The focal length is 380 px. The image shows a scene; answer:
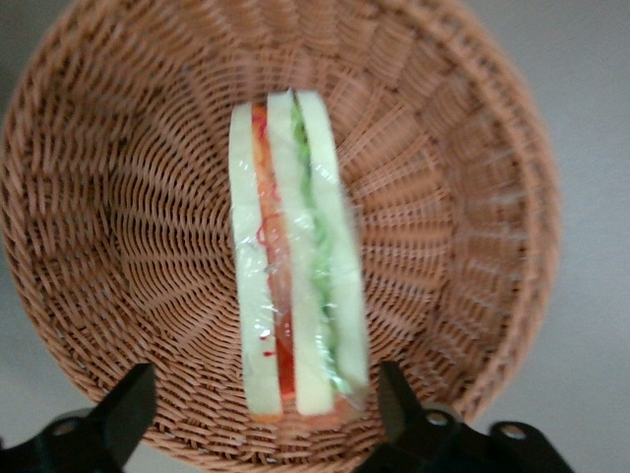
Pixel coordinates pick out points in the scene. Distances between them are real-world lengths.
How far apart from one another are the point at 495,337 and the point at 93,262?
0.245m

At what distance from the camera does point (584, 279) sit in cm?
23.6

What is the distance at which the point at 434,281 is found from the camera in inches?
9.12

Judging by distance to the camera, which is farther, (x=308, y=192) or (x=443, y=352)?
(x=443, y=352)

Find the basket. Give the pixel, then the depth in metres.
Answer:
(98,197), 0.240 metres

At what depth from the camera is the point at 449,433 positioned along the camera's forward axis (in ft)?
0.329

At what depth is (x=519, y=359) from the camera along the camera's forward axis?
19.1 cm

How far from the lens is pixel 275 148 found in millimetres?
168

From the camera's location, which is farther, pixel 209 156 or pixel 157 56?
pixel 209 156

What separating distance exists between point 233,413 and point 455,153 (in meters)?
0.214

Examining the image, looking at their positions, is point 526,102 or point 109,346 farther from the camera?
point 109,346

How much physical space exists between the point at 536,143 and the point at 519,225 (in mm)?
38

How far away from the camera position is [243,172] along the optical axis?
0.537 ft

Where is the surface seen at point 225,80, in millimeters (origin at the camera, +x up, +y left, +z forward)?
(92, 53, 218)

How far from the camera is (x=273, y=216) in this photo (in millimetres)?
156

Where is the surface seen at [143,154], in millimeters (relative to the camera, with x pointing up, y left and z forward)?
(53, 106, 232)

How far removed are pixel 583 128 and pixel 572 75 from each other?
0.098 ft

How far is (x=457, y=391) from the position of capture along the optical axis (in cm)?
20.8
